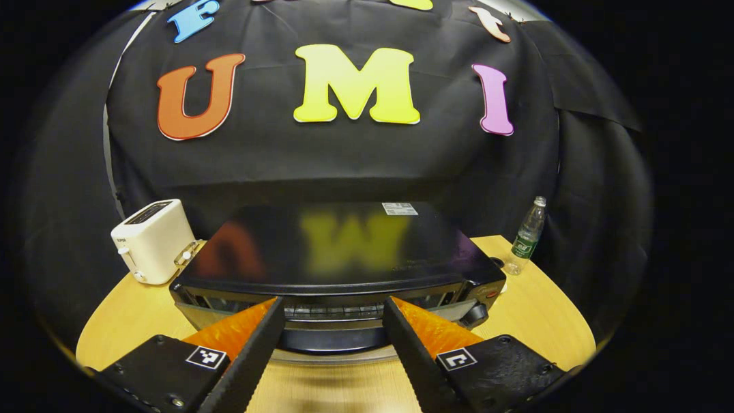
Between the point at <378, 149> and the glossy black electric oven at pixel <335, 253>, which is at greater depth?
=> the point at <378, 149>
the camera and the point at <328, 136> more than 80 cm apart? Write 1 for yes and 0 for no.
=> 0
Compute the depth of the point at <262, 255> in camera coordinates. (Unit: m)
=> approx. 0.179 m
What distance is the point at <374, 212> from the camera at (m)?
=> approx. 0.284 m
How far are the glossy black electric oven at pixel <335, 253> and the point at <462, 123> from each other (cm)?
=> approx. 54.4 cm
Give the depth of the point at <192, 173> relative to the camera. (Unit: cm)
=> approx. 43.0 cm
